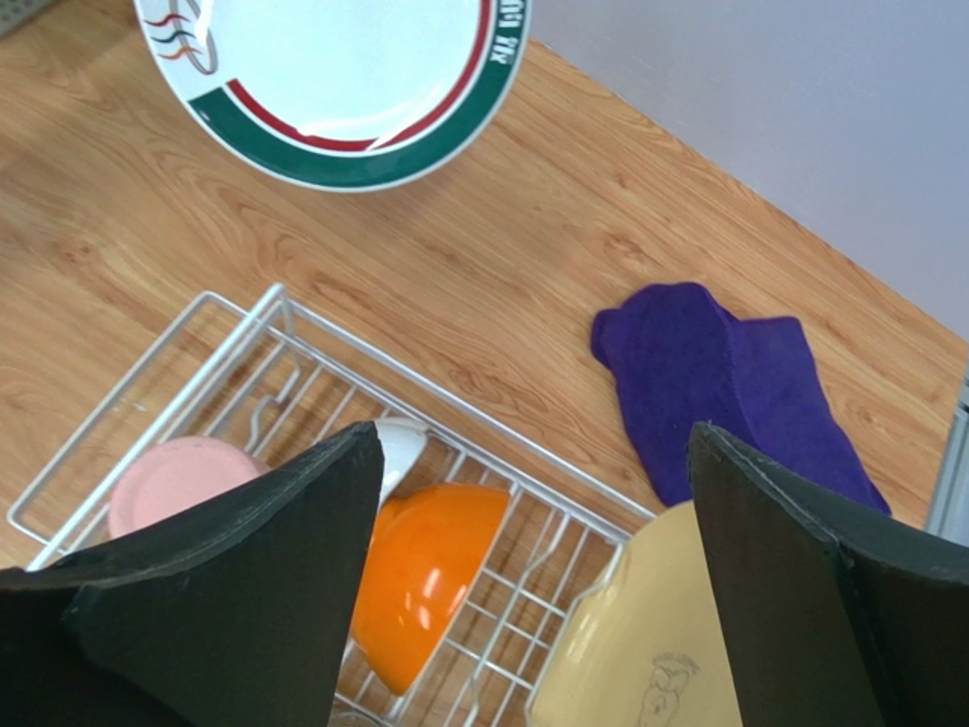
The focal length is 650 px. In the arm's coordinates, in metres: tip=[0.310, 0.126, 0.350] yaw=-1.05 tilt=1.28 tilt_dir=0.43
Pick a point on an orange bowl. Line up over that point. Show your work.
Orange bowl: at (436, 526)
Where the gripper would land: (430, 536)
Error right in the picture ~ 0.003 m
Error up in the picture ~ 0.005 m
Picture right, in the arm's axes = (cos(yaw), sin(yaw)) = (cos(-1.05), sin(-1.05)) = (0.498, -0.867)
Picture up, in the arm's axes = (-sin(yaw), cos(yaw)) = (0.867, 0.498)
Move = error right * picture right + error up * picture up = 0.003 * (0.498, -0.867) + 0.005 * (0.867, 0.498) = (0.006, 0.000) m
Goal = tip + move = (0.310, 0.126) + (0.006, 0.000) = (0.316, 0.126) m
Length of the move = sqrt(0.006**2 + 0.000**2) = 0.006 m
Already lined up (within 0.02 m)? 0.006 < 0.02, so yes
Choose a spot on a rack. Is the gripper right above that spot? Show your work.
Rack: at (276, 377)
Where the gripper would land: (430, 536)
Error right in the picture ~ -0.099 m
Error up in the picture ~ 0.125 m
Picture right, in the arm's axes = (cos(yaw), sin(yaw)) = (cos(-1.05), sin(-1.05)) = (0.498, -0.867)
Picture up, in the arm's axes = (-sin(yaw), cos(yaw)) = (0.867, 0.498)
Move = error right * picture right + error up * picture up = -0.099 * (0.498, -0.867) + 0.125 * (0.867, 0.498) = (0.059, 0.148) m
Goal = tip + move = (0.310, 0.126) + (0.059, 0.148) = (0.369, 0.274) m
Length of the move = sqrt(0.059**2 + 0.148**2) = 0.159 m
Lined up (within 0.02 m)? 0.159 >= 0.02, so no
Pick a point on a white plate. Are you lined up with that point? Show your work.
White plate: at (347, 90)
Where the gripper would land: (430, 536)
Error right in the picture ~ -0.064 m
Error up in the picture ~ 0.232 m
Picture right, in the arm's axes = (cos(yaw), sin(yaw)) = (cos(-1.05), sin(-1.05)) = (0.498, -0.867)
Picture up, in the arm's axes = (-sin(yaw), cos(yaw)) = (0.867, 0.498)
Move = error right * picture right + error up * picture up = -0.064 * (0.498, -0.867) + 0.232 * (0.867, 0.498) = (0.169, 0.171) m
Goal = tip + move = (0.310, 0.126) + (0.169, 0.171) = (0.479, 0.297) m
Length of the move = sqrt(0.169**2 + 0.171**2) = 0.240 m
Lined up (within 0.02 m)? 0.240 >= 0.02, so no
